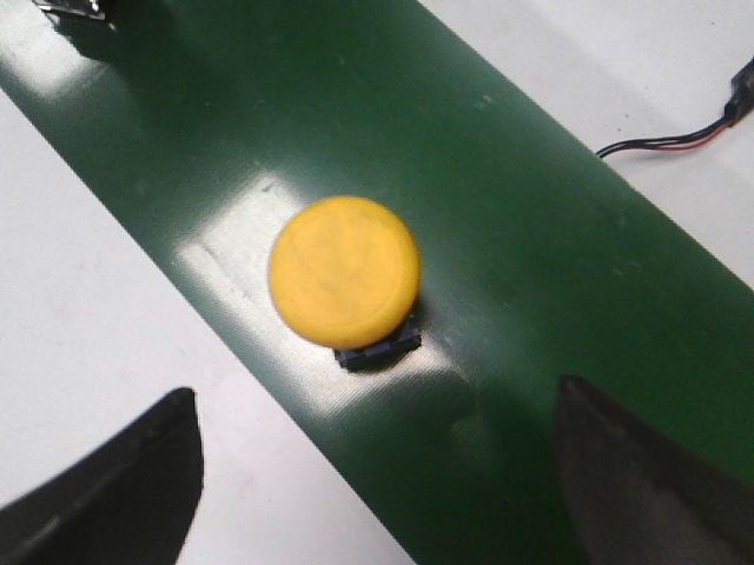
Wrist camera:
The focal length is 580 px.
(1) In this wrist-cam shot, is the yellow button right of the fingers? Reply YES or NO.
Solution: NO
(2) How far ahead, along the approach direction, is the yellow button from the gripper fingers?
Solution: 4.0 centimetres
